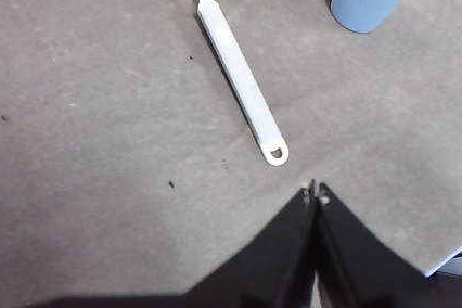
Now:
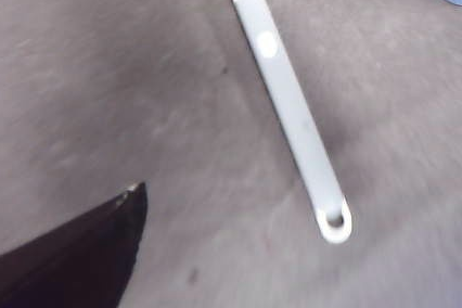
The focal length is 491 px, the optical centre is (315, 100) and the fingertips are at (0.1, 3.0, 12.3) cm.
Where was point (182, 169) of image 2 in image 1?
[160, 116]
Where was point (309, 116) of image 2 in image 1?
[255, 83]
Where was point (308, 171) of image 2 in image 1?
[255, 119]
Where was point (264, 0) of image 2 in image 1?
[220, 10]
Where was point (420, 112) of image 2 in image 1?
[332, 92]
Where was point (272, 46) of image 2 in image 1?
[227, 38]
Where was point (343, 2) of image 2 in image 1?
[274, 23]
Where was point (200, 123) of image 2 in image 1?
[173, 88]
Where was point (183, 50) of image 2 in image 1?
[160, 42]
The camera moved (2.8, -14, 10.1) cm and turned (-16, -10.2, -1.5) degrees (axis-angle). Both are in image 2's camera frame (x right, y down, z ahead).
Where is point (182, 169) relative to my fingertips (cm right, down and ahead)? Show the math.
Match in image 1: (160, 116)
Lens distortion: small
Corrected for the turn = (160, 116) rotated by (16, 10.2, 1.5) degrees = (251, -25)
Shift in y = -25 - 169 = -194 px
Pixels from centre = -25 - 100 = -125 px
Depth = (focal length · move down - pixels from centre · move ahead) / shift = (491 · (-14) - (-125) · 10.1) / (-194) = (-6874 - (-1262.5)) / (-194) = -5611.5 / (-194) = 28.9 cm
Right of the camera = (x - centre x) · depth / focal length = (182 - 315) · 28.9 / 491 = -7.8 cm
Down from the camera = (y - centre y) · depth / focal length = (169 - 100) · 28.9 / 491 = 4.1 cm
Offset = (right, down, depth) - fingertips = (-7.8, 4.1, 28.9) - (0.1, 3.0, 12.3) = (-7.9, 1.1, 16.6) cm
Between the fingers? no
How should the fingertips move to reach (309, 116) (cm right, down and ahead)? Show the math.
Match in image 1: (255, 83)
Lens distortion: small
Corrected for the turn = (255, 83) rotated by (16, 10.2, 1.5) degrees = (345, -60)
Shift in y = -60 - 116 = -176 px
Pixels from centre = -60 - 100 = -160 px
Depth = (focal length · move down - pixels from centre · move ahead) / shift = (491 · (-14) - (-160) · 10.1) / (-176) = (-6874 - (-1616)) / (-176) = -5258 / (-176) = 29.9 cm
Right of the camera = (x - centre x) · depth / focal length = (309 - 315) · 29.9 / 491 = -0.4 cm
Down from the camera = (y - centre y) · depth / focal length = (116 - 100) · 29.9 / 491 = 1.0 cm
Offset = (right, down, depth) - fingertips = (-0.4, 1.0, 29.9) - (0.1, 3.0, 12.3) = (-0.5, -2.0, 17.6) cm
Between the fingers? no
